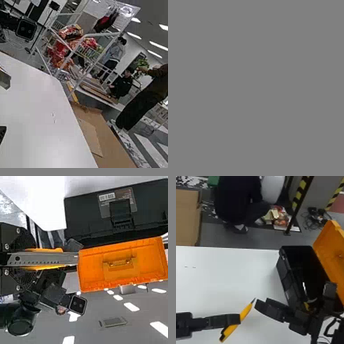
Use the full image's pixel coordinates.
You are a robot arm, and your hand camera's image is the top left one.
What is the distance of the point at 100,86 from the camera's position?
16.062 feet

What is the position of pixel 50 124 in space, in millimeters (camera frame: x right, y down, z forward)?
(-124, 152, 552)

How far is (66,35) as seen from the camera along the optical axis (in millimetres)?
1424

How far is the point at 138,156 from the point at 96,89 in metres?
2.125

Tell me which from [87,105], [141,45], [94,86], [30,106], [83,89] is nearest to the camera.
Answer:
[30,106]

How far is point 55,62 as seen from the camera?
1.574m

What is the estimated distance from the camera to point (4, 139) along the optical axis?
370mm

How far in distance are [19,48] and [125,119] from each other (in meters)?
2.783

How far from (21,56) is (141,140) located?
308.6 cm

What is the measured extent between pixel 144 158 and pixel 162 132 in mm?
3027

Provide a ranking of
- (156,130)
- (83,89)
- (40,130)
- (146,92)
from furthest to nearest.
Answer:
(156,130) > (83,89) > (146,92) > (40,130)

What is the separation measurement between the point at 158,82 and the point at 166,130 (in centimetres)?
400.9

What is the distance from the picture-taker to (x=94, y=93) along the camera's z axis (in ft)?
12.772

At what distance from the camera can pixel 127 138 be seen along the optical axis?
2955 millimetres

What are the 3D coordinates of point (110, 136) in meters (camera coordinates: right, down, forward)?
(0.396, 0.822, 2.447)

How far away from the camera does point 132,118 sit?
3001mm

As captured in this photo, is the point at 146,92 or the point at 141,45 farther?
the point at 141,45

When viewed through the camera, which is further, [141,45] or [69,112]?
[141,45]

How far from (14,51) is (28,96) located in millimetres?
2888

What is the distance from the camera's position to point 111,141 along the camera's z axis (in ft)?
7.702

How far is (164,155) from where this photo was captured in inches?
134.24

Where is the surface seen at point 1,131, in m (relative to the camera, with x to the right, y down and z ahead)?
(-0.089, 0.052, 0.154)

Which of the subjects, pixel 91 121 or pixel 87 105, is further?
pixel 87 105
